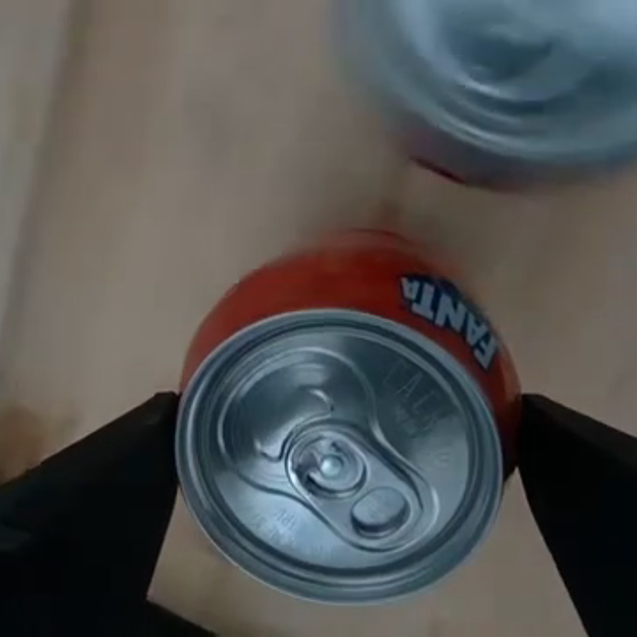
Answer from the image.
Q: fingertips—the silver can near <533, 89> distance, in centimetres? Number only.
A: 6.5
